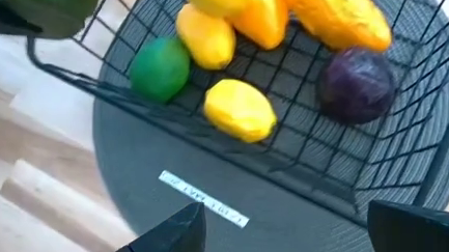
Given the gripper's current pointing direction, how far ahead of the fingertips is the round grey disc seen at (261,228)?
17.4 centimetres
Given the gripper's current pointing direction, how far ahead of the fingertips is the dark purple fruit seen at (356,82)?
17.5 centimetres
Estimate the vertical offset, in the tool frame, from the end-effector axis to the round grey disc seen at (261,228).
11.6 centimetres down
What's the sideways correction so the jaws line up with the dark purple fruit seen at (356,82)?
6.7 centimetres to the right
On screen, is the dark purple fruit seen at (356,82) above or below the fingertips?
above
